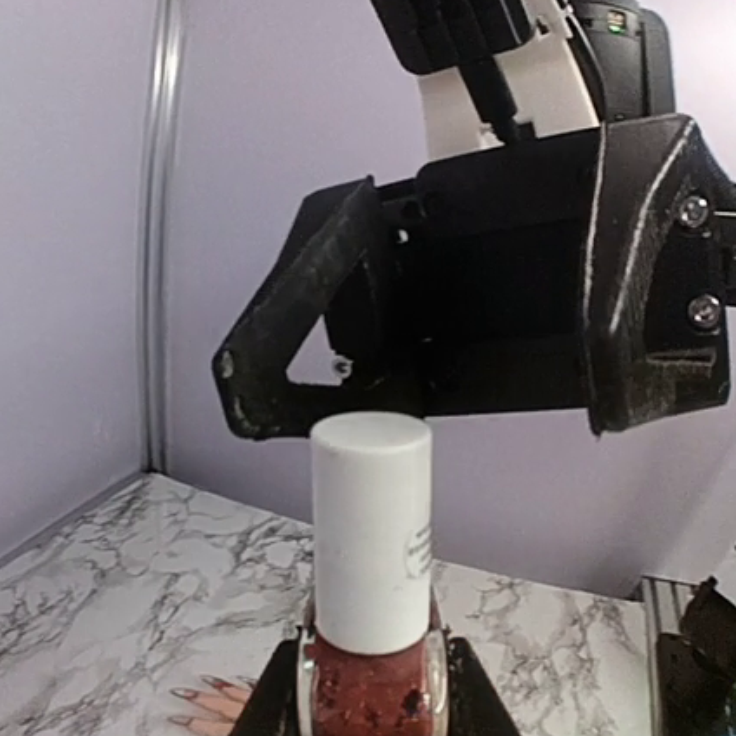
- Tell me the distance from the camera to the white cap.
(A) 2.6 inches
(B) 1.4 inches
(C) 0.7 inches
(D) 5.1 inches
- (A) 2.6 inches
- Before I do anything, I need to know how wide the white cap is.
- 0.6 inches.
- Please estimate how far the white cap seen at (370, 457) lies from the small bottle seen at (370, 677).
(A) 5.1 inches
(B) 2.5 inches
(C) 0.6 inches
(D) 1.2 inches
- (D) 1.2 inches
